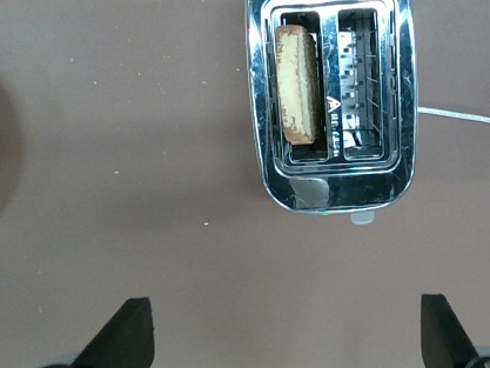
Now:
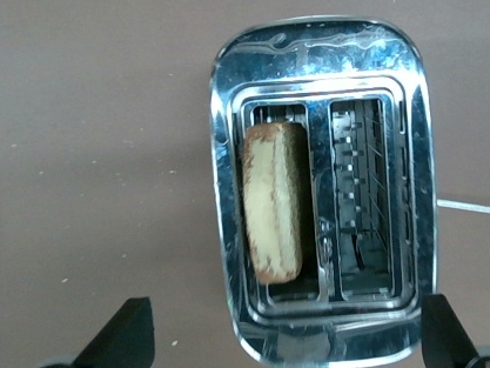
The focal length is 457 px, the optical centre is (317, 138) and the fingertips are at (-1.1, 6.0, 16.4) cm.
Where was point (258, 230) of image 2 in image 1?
[287, 96]
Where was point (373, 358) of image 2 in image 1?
[367, 204]
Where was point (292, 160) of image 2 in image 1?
[309, 57]
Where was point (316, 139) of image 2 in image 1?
[327, 37]
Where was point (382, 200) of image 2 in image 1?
[375, 90]
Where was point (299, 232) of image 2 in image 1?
[313, 109]
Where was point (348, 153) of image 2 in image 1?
[350, 65]
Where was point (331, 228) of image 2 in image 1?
[337, 106]
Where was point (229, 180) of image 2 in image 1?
[262, 68]
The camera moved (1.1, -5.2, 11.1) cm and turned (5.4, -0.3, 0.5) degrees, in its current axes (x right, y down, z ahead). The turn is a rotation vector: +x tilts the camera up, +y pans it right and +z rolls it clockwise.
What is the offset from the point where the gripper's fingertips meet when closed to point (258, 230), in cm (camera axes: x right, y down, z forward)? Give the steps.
In image 1: (287, 96)
Lens distortion: small
Without the rotation = (287, 96) rotated by (-5.4, 0.3, -0.5) degrees = (289, 139)
Parallax in y = 139 − 230 = -91 px
Pixels from centre = 139 − 138 = 1 px
Depth = (focal length × move down − pixels from centre × move ahead) / parallax = (457 × (-5.2) − 1 × 11.1) / (-91) = (-2376.4 − 11.1) / (-91) = -2387.5 / (-91) = 26.2 cm
Right of the camera = (x − centre x) × depth / focal length = (258 − 317) × 26.2 / 457 = -3.4 cm
Down from the camera = (y − centre y) × depth / focal length = (230 − 138) × 26.2 / 457 = 5.3 cm
Offset = (right, down, depth) − fingertips = (-3.4, 5.3, 26.2) − (-1.1, 6.0, 16.4) = (-2.3, -0.7, 9.8) cm
Between the fingers? no
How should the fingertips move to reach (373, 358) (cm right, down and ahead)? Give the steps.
In image 1: (367, 204)
Lens distortion: small
Without the rotation = (367, 204) rotated by (-5.4, 0.3, -0.5) degrees = (371, 248)
Parallax in y = 248 − 358 = -110 px
Pixels from centre = 248 − 138 = 110 px
Depth = (focal length × move down − pixels from centre × move ahead) / parallax = (457 × (-5.2) − 110 × 11.1) / (-110) = (-2376.4 − 1221) / (-110) = -3597.4 / (-110) = 32.7 cm
Right of the camera ≈ 4.0 cm
Down from the camera ≈ 15.9 cm
Offset = (right, down, depth) − fingertips = (4.0, 15.9, 32.7) − (-1.1, 6.0, 16.4) = (5.1, 9.9, 16.3) cm
Between the fingers? no
